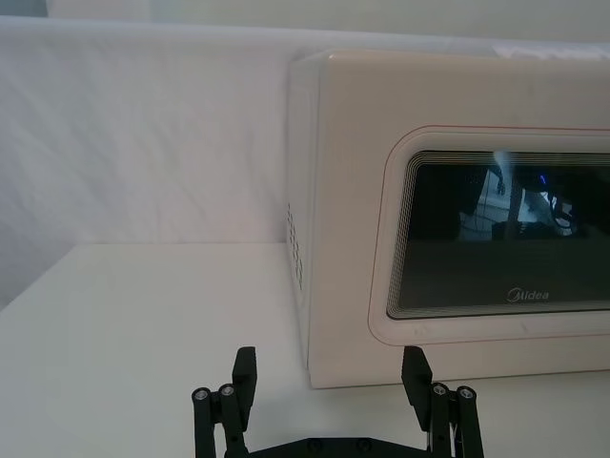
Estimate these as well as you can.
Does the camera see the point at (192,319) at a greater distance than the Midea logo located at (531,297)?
Yes.
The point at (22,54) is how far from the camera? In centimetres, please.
Maybe 44.7 centimetres.
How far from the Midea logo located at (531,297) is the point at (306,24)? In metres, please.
Somewhere around 0.479 metres.
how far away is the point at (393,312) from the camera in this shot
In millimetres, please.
Roughly 279 millimetres from the viewpoint.
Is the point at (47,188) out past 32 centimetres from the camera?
Yes.
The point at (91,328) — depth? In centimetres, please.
Close to 36.8 centimetres.
